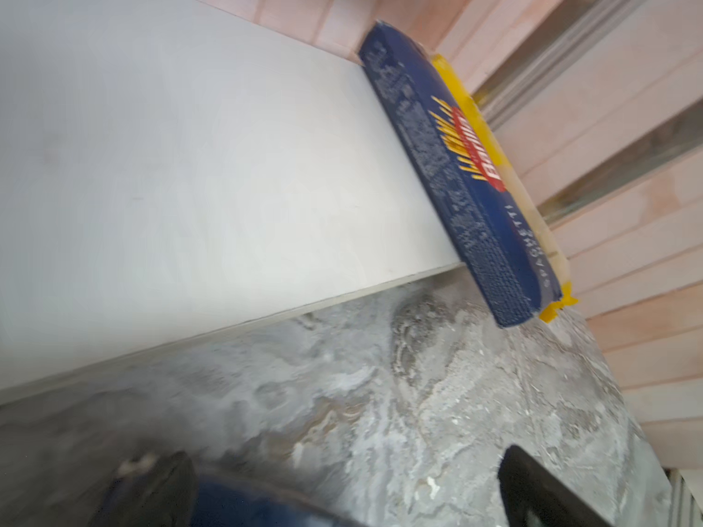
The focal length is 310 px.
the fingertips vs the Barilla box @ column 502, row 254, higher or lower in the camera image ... lower
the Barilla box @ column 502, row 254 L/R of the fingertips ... right
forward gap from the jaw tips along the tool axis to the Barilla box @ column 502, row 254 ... 15.3cm
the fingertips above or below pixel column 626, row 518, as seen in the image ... above
